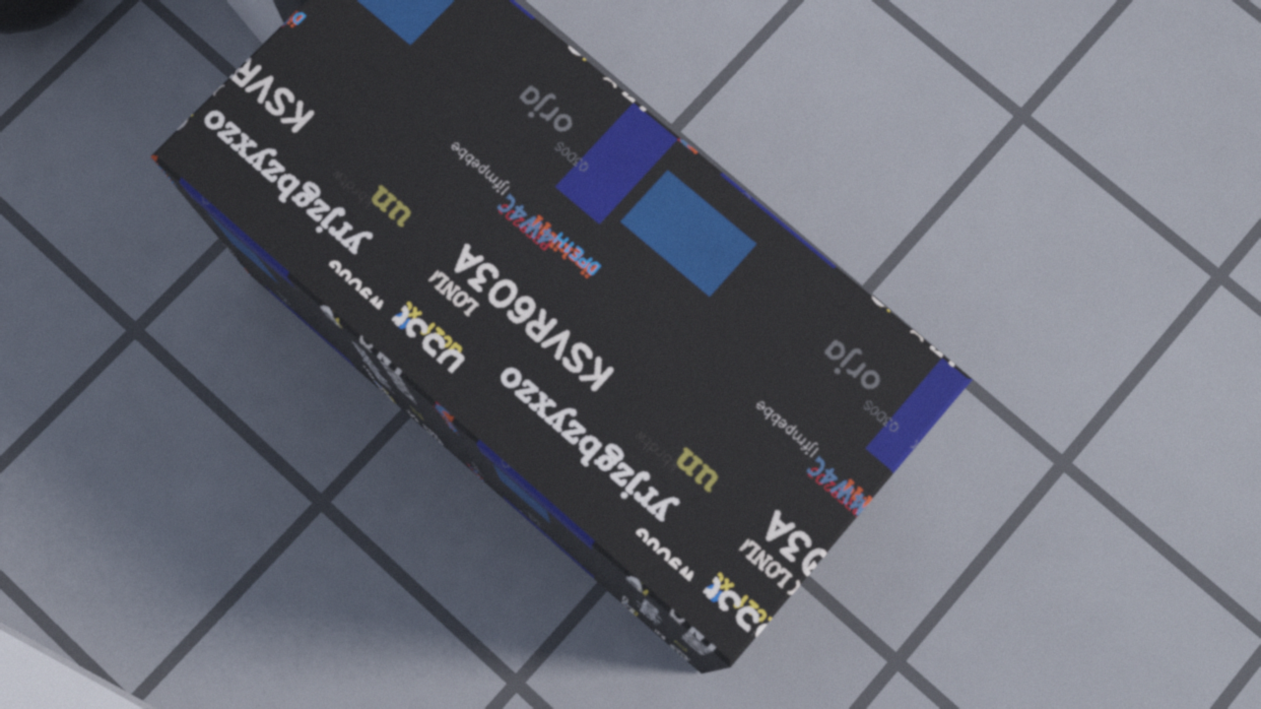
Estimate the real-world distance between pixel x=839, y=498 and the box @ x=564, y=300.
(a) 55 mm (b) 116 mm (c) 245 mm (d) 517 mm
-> a
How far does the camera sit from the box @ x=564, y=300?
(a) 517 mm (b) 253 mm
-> b
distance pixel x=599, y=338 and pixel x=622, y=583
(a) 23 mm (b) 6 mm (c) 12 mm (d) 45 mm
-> d
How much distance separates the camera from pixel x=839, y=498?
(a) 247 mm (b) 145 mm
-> a
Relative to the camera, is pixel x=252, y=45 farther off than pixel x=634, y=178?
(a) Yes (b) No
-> a
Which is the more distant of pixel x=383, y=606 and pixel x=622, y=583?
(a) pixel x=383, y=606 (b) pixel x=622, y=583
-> a
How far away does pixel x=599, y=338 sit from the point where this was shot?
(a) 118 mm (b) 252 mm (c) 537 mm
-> b
